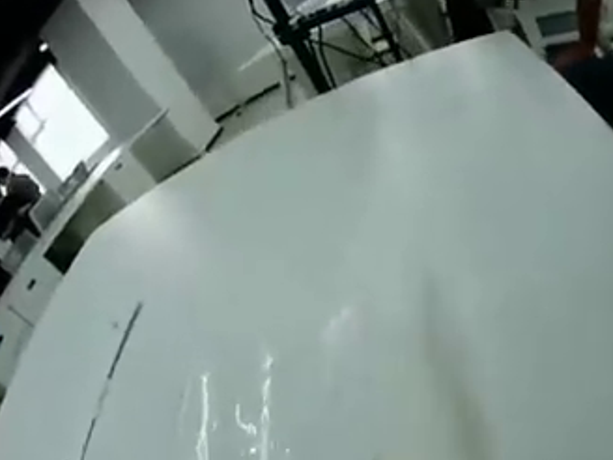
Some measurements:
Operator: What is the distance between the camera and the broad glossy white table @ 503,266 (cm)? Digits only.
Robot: 23.5
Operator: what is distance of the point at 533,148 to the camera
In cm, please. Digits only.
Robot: 30.6
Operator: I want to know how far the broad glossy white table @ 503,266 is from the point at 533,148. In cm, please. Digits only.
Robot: 14.1
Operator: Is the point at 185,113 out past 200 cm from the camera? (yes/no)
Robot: Yes
